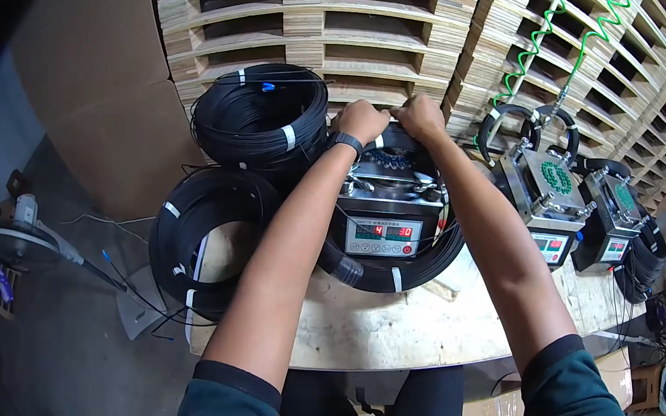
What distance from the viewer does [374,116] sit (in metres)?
0.433

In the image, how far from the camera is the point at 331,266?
1.692 feet

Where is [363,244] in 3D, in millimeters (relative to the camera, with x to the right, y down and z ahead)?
(62, 74, 552)

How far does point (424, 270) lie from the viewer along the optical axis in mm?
515

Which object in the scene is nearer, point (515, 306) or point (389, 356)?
point (515, 306)

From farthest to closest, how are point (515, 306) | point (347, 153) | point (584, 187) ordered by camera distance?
1. point (584, 187)
2. point (347, 153)
3. point (515, 306)

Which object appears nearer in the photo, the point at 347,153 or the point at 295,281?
the point at 295,281

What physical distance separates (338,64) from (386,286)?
0.750 m

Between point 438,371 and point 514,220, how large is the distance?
1.699 ft

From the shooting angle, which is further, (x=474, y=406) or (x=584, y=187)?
(x=584, y=187)

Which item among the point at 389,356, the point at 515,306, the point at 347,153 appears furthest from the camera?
the point at 389,356

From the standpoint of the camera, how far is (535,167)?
51.8cm

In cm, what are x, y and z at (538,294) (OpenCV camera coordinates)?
(20.8, 8.5, 20.7)

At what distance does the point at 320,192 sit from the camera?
0.322 metres

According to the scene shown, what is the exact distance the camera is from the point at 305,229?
11.55 inches

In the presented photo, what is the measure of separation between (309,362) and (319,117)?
1.814 ft

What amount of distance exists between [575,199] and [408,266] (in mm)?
472

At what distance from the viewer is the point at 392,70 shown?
84.6 cm

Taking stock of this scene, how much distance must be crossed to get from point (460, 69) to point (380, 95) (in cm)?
32.2

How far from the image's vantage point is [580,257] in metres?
0.625

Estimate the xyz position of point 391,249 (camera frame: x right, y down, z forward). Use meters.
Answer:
(0.122, 0.087, 0.553)

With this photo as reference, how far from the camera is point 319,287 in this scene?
635 mm

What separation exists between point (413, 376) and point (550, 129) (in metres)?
1.157
